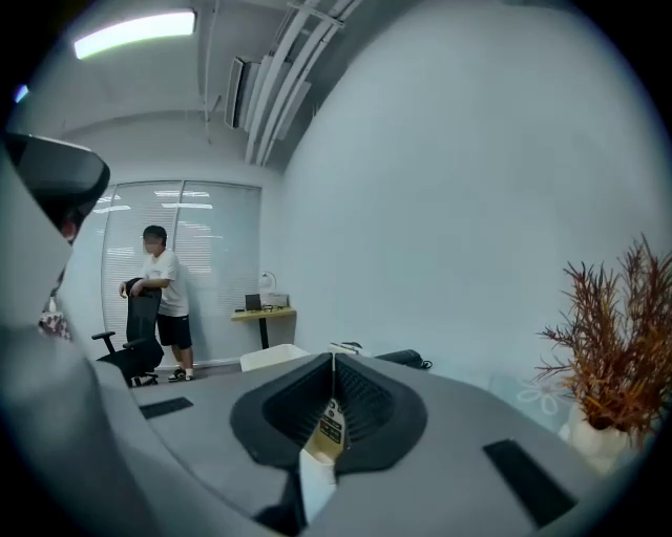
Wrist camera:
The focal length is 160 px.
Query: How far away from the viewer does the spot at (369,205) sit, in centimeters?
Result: 66.4 cm
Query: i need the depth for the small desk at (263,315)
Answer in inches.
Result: 55.5 in
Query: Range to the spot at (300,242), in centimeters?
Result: 139.4 cm
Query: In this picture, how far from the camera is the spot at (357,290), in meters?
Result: 0.744 m
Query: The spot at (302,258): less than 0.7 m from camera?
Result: no
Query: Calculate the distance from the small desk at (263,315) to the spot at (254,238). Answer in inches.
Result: 41.9 in
